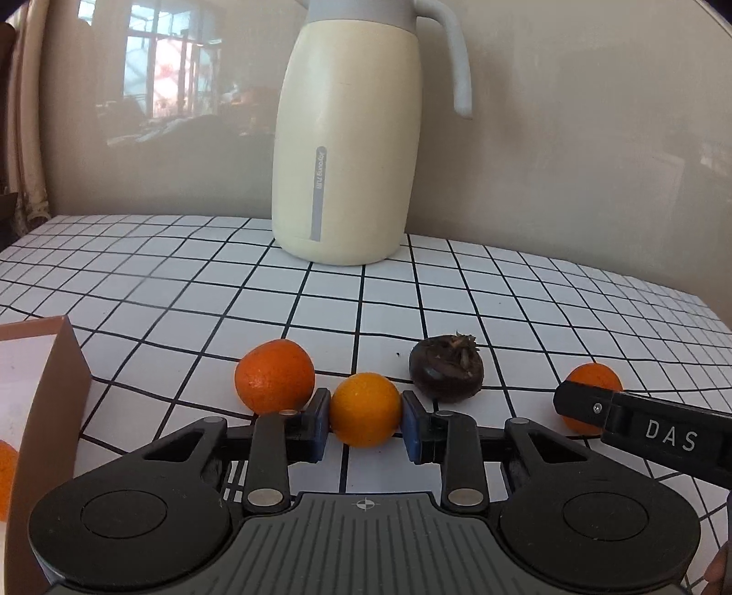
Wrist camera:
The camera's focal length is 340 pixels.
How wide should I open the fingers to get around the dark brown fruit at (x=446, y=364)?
about 1.6 inches
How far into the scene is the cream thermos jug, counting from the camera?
about 9.2 inches
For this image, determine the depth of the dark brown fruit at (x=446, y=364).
about 7.1 inches
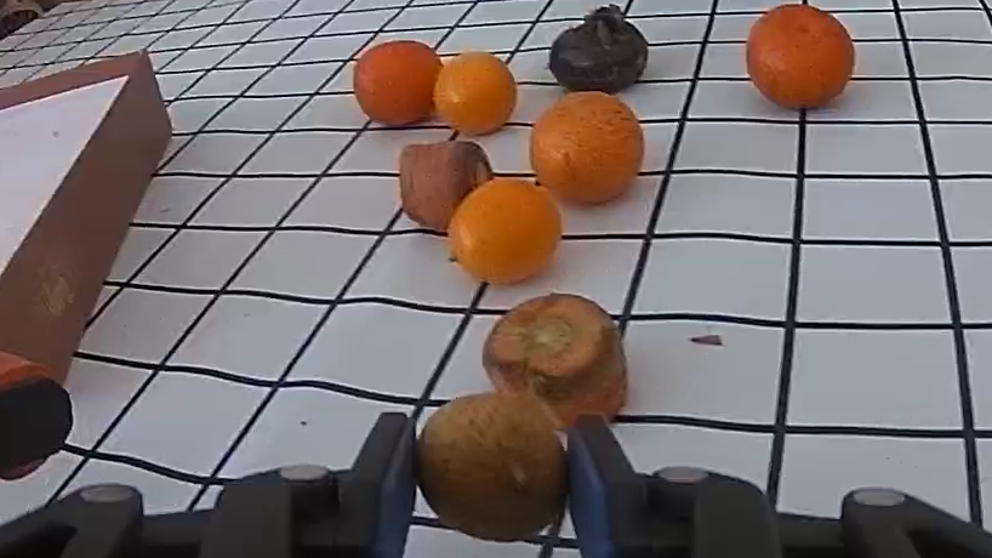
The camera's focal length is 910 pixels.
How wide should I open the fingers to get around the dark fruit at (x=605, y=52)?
about 1.6 inches
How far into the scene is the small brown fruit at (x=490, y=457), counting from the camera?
about 5.0 inches
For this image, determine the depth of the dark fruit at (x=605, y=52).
about 14.9 inches
